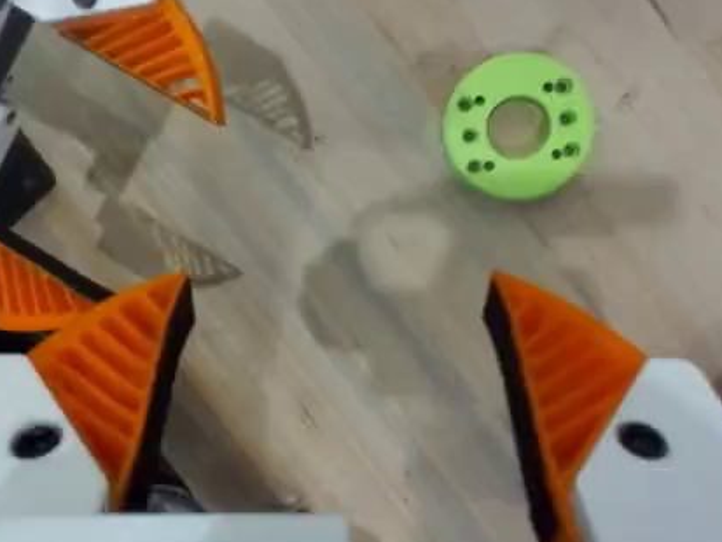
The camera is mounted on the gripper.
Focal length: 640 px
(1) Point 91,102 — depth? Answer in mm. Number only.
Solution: 444
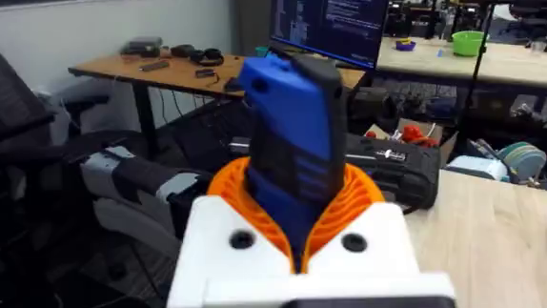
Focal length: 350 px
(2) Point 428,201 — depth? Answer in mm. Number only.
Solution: 668
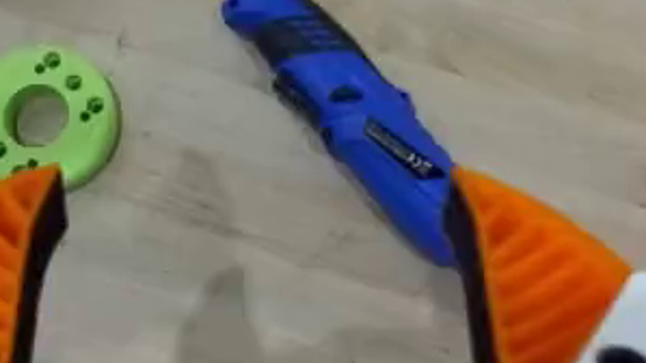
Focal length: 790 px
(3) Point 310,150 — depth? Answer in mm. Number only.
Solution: 475
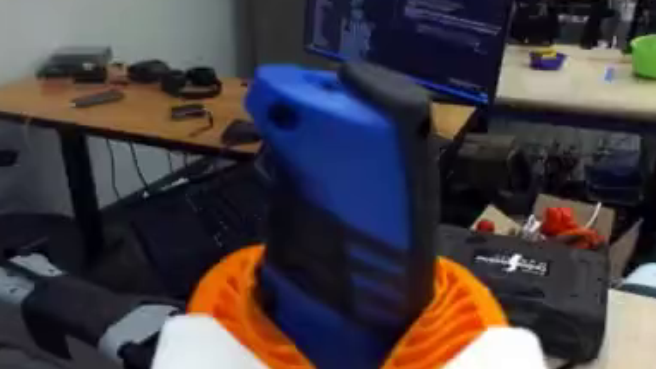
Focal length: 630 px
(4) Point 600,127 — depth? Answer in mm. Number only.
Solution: 1975
